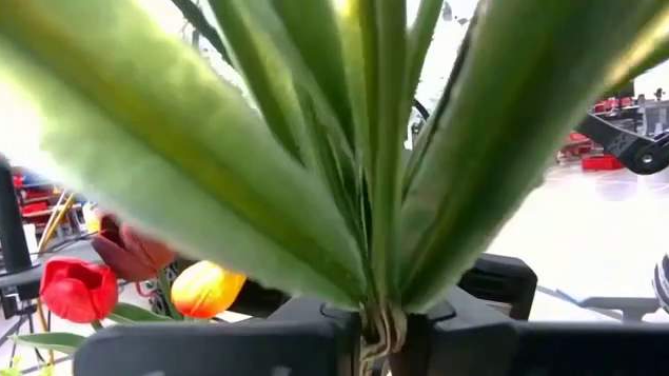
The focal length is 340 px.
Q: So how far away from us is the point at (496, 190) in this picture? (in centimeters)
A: approximately 6.7 cm
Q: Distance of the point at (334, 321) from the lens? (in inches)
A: approximately 2.2 in
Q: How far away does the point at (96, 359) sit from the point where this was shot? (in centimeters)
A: approximately 3.6 cm
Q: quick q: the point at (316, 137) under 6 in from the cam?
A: yes
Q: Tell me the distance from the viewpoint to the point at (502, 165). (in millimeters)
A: approximately 66 mm
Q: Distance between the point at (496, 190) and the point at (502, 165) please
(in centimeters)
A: approximately 0.5 cm
